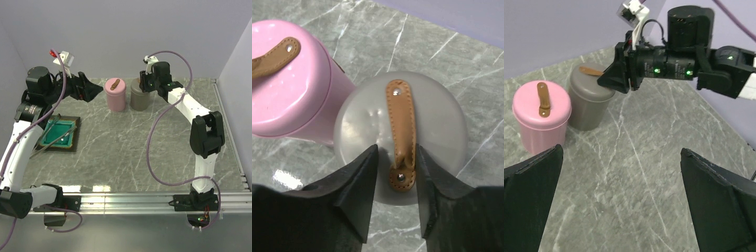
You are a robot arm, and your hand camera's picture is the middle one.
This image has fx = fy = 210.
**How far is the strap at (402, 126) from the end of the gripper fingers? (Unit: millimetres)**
18 millimetres

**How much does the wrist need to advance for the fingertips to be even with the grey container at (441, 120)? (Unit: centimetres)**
2.0 centimetres

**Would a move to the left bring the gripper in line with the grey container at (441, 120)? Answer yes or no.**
No

